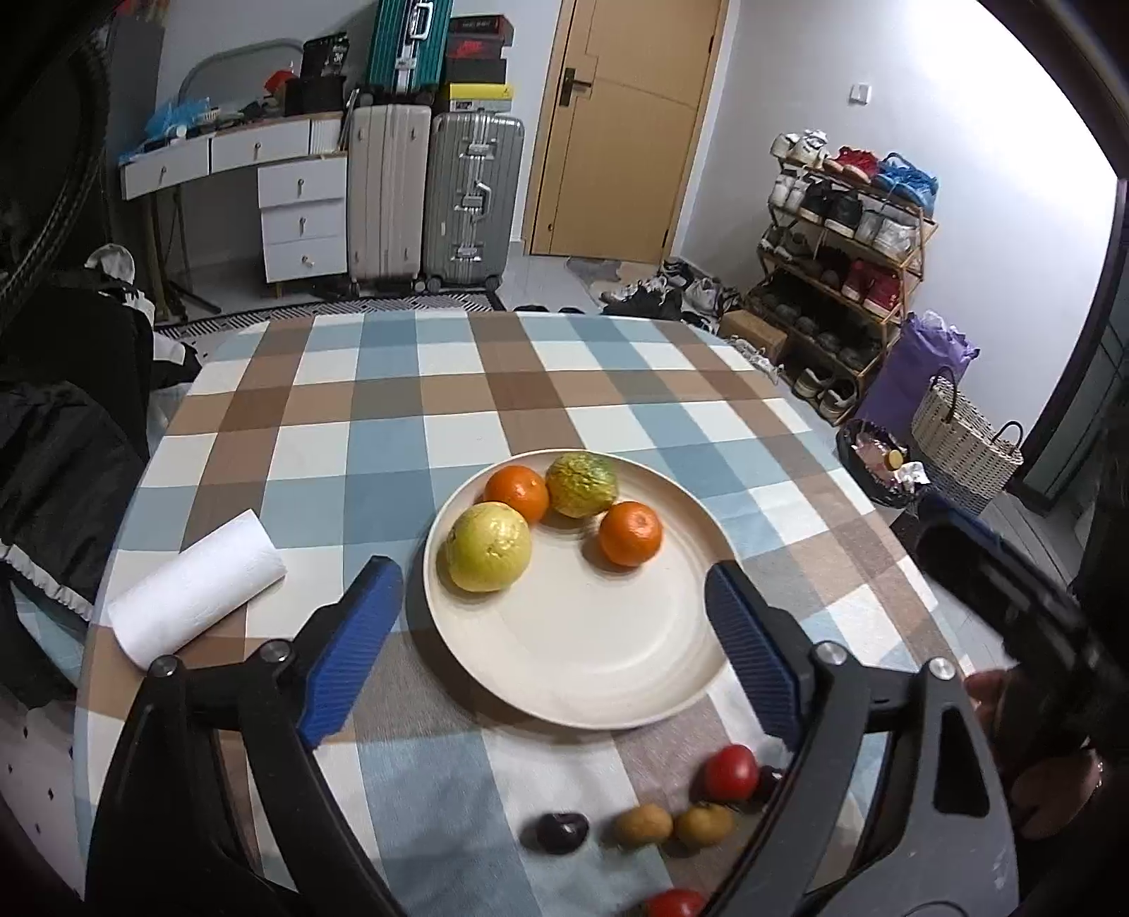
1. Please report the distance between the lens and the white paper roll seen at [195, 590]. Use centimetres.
Around 20.0 cm.
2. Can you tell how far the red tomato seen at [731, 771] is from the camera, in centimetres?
I'd estimate 19.0 cm.
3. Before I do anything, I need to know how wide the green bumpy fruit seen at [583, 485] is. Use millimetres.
Best guess: 54 mm.
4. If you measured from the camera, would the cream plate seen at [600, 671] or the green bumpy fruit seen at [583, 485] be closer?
The cream plate is the nearer one.
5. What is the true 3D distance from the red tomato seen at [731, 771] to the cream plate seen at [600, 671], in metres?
It's about 0.113 m.
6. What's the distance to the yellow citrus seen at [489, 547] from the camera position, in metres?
Depth: 0.263 m.
